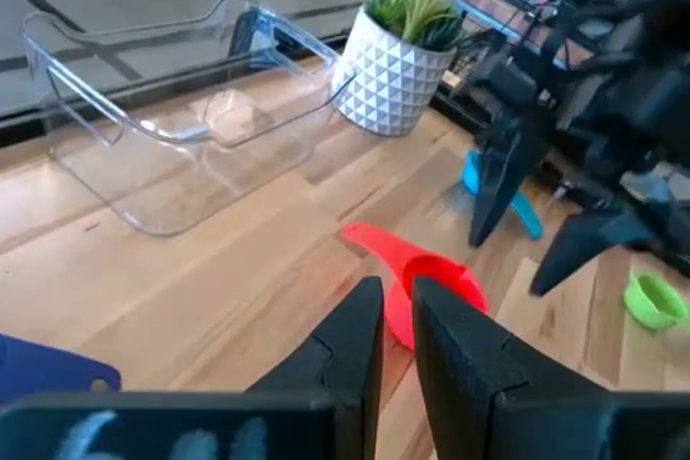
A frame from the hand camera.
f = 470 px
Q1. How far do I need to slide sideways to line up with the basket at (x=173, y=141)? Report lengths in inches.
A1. left by 5.2 inches

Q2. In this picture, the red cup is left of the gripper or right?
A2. right

